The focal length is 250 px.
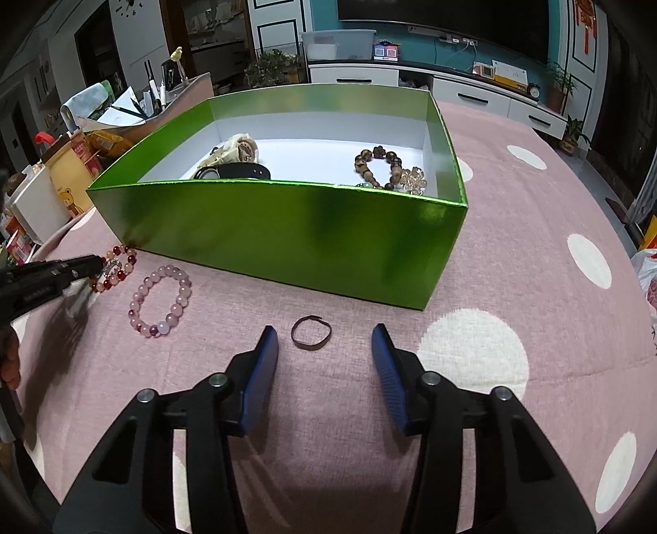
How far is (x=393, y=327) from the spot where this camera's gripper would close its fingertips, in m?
0.036

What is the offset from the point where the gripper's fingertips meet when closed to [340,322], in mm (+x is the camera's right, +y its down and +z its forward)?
(7, -7, 5)

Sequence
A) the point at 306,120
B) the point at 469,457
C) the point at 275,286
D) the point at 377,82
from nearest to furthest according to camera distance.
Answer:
the point at 469,457, the point at 275,286, the point at 306,120, the point at 377,82

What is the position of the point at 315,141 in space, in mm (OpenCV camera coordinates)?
(-11, -145, 270)

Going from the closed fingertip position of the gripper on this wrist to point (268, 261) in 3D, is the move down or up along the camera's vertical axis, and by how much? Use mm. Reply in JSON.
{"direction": "up", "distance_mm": 39}

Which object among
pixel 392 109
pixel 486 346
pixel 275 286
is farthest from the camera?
pixel 392 109

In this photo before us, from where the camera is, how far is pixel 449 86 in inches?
47.44

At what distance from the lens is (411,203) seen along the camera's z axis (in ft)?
0.267

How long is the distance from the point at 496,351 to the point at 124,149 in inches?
23.16

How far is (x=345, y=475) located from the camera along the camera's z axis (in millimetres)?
85

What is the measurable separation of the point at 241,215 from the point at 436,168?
0.122 m

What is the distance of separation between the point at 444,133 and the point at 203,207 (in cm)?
13.8

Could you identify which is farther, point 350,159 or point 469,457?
point 350,159

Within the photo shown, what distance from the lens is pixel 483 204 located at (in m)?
0.188

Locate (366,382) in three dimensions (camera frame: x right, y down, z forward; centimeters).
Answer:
(2.0, 5.6, 11.3)

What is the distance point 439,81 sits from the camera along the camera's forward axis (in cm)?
120.5

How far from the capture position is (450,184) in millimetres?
100

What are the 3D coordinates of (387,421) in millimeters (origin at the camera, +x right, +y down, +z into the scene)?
(29, 72, 100)

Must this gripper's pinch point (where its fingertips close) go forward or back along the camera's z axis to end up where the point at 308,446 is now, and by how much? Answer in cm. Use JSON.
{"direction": "back", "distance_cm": 3.4}

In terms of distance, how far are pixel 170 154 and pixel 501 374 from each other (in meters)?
0.352

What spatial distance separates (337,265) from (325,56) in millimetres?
1785

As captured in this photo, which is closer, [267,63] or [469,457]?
[469,457]

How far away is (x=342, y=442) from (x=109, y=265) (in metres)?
0.245

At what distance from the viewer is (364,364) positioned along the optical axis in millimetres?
119

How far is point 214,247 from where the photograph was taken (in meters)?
0.141

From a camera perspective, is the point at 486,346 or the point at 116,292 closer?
the point at 486,346

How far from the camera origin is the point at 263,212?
0.105 metres
